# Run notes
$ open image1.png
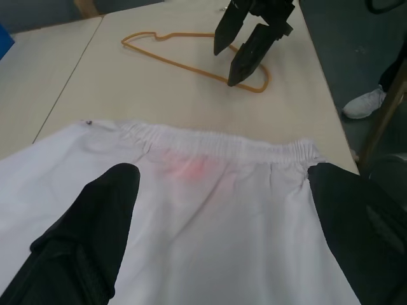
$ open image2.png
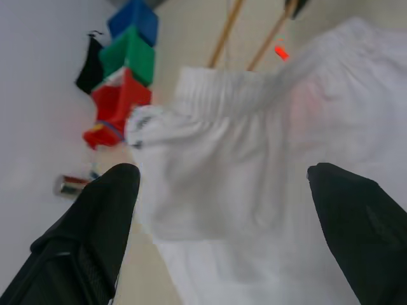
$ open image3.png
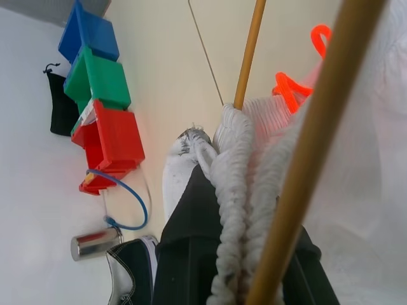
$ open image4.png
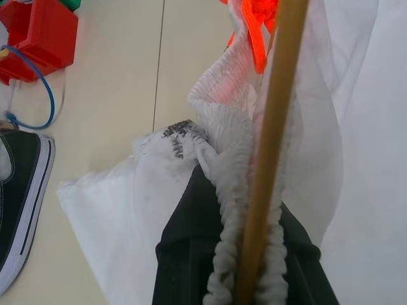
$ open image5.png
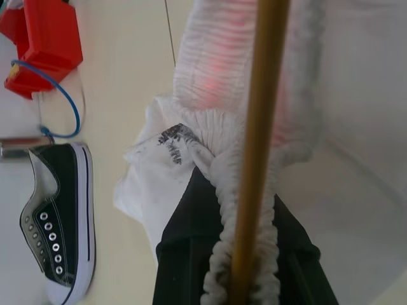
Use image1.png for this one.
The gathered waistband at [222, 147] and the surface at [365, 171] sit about 0.26 m from each other.
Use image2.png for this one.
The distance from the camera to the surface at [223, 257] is 0.30 m.
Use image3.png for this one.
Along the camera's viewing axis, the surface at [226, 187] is 0.07 m out.
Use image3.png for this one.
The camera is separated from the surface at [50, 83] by 0.59 m.
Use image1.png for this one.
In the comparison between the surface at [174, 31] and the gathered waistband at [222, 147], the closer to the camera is the gathered waistband at [222, 147].
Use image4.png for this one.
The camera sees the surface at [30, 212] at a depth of 0.38 m.
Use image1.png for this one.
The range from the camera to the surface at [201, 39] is 0.40 m.
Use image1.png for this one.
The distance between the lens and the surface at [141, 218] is 0.22 m.
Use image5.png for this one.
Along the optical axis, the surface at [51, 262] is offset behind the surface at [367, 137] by 0.22 m.
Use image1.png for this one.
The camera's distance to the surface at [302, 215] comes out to 0.20 m.
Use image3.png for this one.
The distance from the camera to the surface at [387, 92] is 0.17 m.
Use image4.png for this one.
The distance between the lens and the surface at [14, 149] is 0.37 m.
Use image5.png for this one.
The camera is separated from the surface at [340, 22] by 0.17 m.
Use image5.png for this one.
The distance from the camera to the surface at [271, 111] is 0.06 m.
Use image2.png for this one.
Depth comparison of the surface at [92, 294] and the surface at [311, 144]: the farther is the surface at [311, 144].
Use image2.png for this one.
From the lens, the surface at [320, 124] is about 0.28 m away.
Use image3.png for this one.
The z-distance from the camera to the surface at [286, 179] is 0.06 m.
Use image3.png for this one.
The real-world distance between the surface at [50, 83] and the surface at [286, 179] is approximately 0.67 m.
